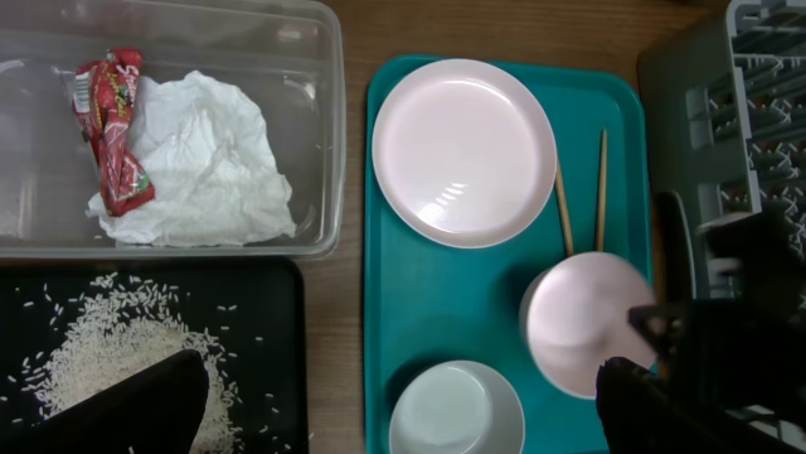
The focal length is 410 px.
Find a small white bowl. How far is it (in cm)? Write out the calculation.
Location: (457, 415)
Edges: (396, 407), (520, 407)
Size in pixels = 520 - 396 = 124 px
Physical size ≈ 11.4 cm
Depth = focal length × physical size / size in pixels = 410 × 11.4 / 124 = 37.7 cm
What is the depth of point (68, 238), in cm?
34.3
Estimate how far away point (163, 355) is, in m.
0.350
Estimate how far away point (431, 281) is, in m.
0.401
